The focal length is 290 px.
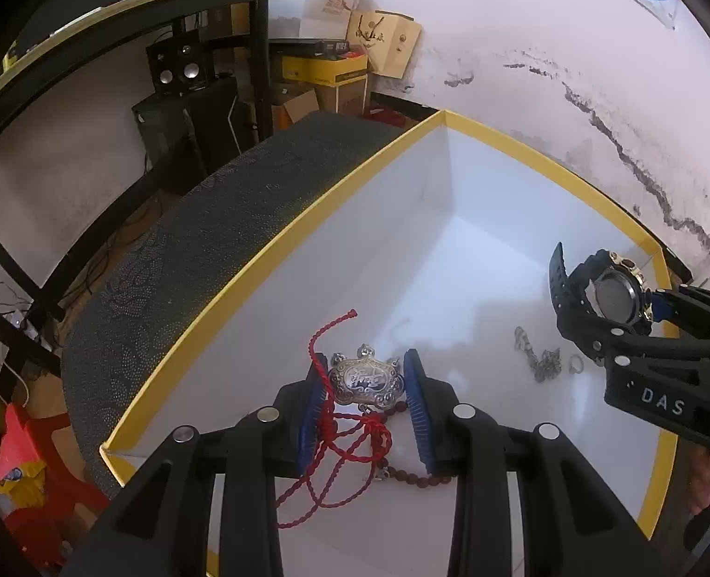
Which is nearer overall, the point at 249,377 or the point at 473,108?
the point at 249,377

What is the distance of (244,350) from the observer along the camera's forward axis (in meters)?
0.126

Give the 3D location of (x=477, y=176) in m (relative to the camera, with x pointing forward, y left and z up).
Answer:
(0.230, -0.112, 0.102)

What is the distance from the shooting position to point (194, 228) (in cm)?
25.3

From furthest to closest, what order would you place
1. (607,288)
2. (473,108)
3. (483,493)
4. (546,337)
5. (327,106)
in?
(473,108)
(327,106)
(546,337)
(607,288)
(483,493)

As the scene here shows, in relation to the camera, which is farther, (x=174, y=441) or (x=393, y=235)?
(x=393, y=235)

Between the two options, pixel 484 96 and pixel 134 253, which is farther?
pixel 484 96

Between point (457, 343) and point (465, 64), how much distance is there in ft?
4.771

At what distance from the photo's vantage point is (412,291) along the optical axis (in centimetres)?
22.6

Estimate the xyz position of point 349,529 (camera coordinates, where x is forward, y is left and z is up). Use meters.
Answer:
(0.130, 0.005, -0.149)

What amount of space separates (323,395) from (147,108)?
40.54 inches

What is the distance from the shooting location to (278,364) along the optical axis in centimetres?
17.6

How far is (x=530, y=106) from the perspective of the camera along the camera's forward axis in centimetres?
99.4

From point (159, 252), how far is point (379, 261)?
0.216 metres

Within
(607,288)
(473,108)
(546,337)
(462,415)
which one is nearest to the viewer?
(462,415)

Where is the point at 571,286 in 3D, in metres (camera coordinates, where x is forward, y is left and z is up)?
(0.133, -0.128, 0.001)

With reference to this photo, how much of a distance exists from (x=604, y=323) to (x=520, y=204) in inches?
5.74

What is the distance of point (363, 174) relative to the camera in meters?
0.144

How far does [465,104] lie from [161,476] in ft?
5.317

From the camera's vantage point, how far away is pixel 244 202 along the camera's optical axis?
27.6 cm

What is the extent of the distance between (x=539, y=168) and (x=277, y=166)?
0.281 metres

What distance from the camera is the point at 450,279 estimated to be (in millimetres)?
235

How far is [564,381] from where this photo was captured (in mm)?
187
